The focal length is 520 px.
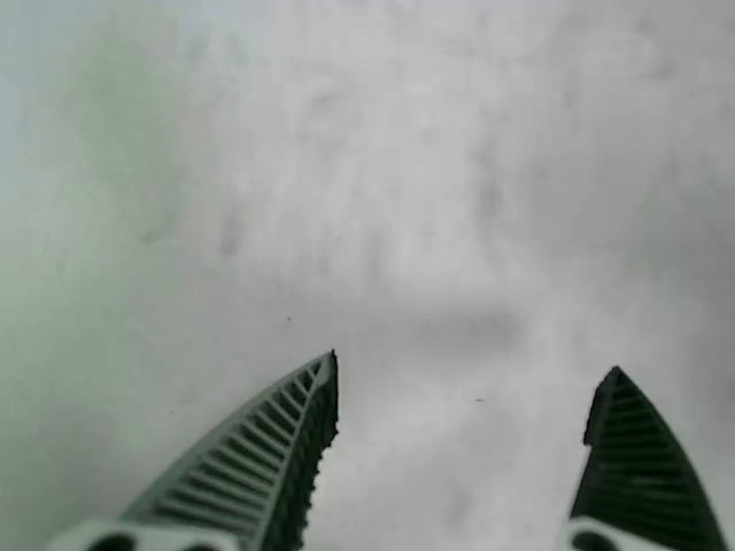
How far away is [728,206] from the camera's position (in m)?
0.14

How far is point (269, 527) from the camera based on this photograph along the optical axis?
75 mm

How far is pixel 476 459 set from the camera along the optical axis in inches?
5.82

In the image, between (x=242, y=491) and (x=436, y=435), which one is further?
(x=436, y=435)

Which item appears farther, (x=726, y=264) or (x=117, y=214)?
(x=117, y=214)

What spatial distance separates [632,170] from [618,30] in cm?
3.9

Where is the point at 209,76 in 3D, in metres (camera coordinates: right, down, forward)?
(-0.050, -0.063, 0.163)

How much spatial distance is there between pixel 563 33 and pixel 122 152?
0.454 ft

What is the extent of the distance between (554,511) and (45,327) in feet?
0.55

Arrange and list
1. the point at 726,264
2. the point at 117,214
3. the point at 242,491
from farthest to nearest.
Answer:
the point at 117,214 → the point at 726,264 → the point at 242,491

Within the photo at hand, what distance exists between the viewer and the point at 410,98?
0.501ft

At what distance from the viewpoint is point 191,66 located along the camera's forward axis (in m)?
0.16

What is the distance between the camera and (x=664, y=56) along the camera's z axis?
0.464 feet

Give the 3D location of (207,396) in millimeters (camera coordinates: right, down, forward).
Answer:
(-50, 37, 161)

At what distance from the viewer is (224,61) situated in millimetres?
162

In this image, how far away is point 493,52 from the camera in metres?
0.15

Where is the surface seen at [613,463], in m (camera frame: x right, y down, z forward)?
(0.044, 0.033, 0.093)

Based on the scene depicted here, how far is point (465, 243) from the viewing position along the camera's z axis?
14.9 centimetres

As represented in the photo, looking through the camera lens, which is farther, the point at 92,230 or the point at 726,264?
the point at 92,230

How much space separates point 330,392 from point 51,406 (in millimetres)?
115

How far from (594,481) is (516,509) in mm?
63

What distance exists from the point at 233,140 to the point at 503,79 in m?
0.08

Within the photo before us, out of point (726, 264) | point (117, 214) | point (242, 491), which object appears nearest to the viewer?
point (242, 491)
